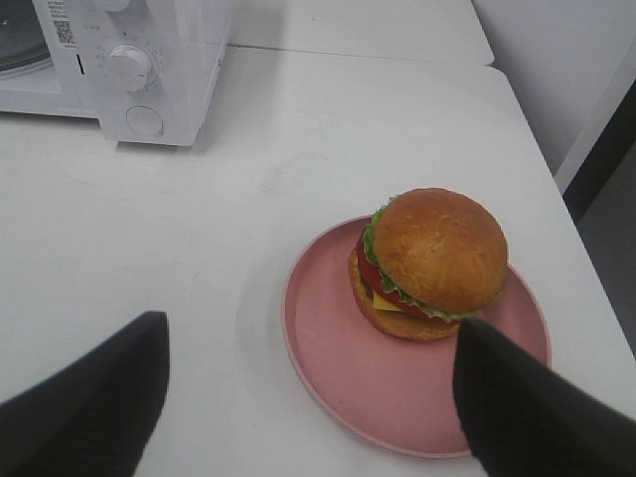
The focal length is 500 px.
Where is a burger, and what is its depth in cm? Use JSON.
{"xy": [437, 260], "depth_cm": 32.5}
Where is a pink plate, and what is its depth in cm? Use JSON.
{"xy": [338, 348], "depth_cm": 36.6}
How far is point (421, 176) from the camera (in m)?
0.516
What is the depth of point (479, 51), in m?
0.696
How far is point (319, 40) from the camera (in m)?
0.698
